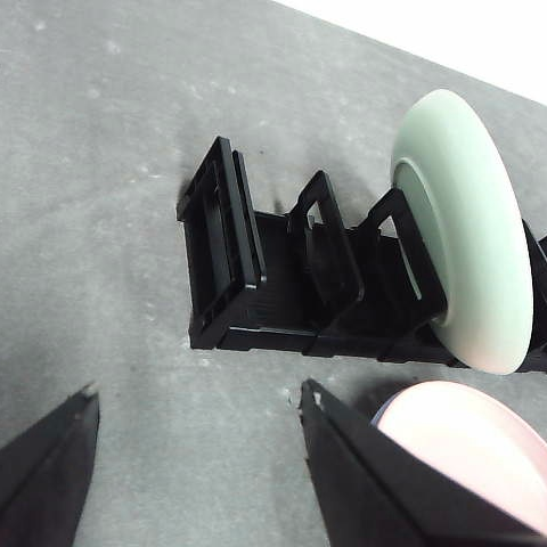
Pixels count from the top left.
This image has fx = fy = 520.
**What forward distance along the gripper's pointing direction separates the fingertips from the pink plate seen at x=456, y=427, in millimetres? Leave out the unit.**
209

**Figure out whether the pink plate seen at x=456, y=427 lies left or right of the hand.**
right

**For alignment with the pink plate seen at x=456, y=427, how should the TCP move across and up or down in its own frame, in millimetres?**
right by 183 / down by 165

